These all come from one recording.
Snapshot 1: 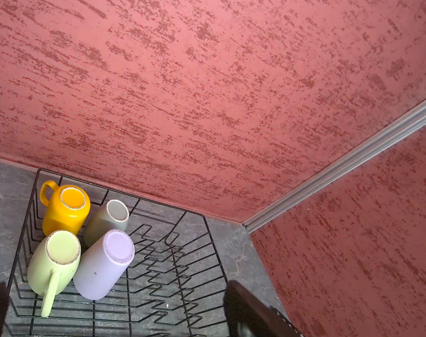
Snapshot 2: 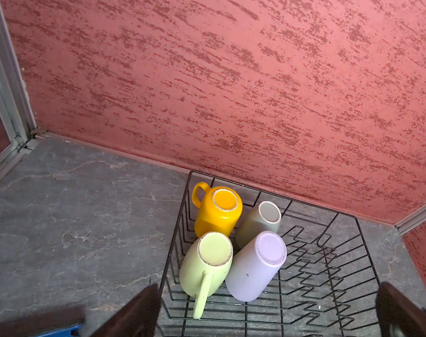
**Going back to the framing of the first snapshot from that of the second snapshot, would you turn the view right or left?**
Right.

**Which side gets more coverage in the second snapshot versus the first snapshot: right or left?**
Left.

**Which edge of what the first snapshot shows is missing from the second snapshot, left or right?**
Right.

